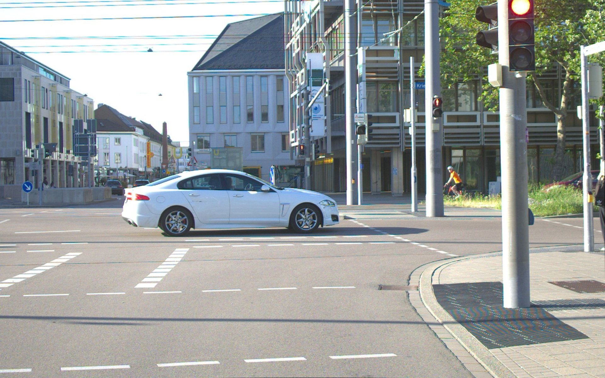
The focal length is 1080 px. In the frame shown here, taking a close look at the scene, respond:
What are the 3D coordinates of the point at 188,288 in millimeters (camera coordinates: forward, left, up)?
(13567, 1402, -1289)

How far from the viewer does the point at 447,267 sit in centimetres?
1623

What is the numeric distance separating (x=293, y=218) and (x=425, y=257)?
247 inches

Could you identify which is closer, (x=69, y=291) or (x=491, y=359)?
(x=491, y=359)

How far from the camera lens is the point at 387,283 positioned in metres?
14.0

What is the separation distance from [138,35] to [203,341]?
84.0 ft

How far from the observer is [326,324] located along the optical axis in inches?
408

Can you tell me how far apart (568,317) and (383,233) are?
13.4 meters

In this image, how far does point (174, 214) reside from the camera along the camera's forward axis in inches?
928

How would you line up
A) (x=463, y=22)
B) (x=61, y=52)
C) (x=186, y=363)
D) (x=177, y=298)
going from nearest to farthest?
(x=186, y=363) < (x=177, y=298) < (x=61, y=52) < (x=463, y=22)

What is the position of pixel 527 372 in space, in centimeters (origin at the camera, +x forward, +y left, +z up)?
(809, -170, -139)

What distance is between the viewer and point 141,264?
17.2 metres

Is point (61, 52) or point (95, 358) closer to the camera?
point (95, 358)

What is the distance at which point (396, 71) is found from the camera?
66.7 metres

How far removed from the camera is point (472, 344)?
9.33m

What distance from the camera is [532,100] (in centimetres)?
6639

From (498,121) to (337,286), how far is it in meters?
54.1

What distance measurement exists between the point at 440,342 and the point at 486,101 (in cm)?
5924

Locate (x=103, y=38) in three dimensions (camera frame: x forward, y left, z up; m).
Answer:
(33.67, 6.14, 4.54)

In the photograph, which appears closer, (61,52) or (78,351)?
(78,351)

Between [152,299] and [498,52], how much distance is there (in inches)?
1895

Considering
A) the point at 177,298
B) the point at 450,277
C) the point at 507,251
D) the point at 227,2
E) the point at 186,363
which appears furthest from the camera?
the point at 227,2

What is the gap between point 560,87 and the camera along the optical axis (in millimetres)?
67875
